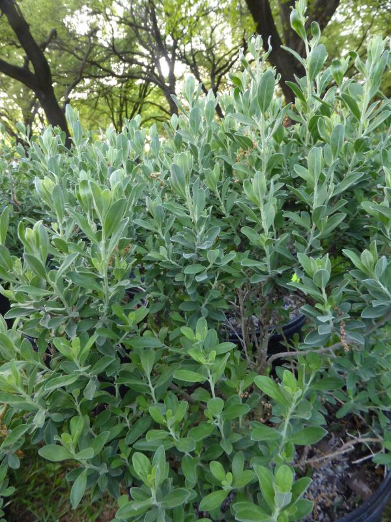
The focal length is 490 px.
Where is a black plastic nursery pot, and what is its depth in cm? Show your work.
Position in the image: (279, 337)
Endpoints: (231, 342), (305, 323)
Size in the image = sqrt((305 - 231)^2 + (342 - 323)^2) = 76 px
Actual size ≈ 23.0 cm
Distance from the camera = focal length * actual size / size in the image = 490 * 23.0 / 76 = 148.3 cm
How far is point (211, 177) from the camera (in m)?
1.028
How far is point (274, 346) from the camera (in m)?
1.477
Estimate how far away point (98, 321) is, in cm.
91.4
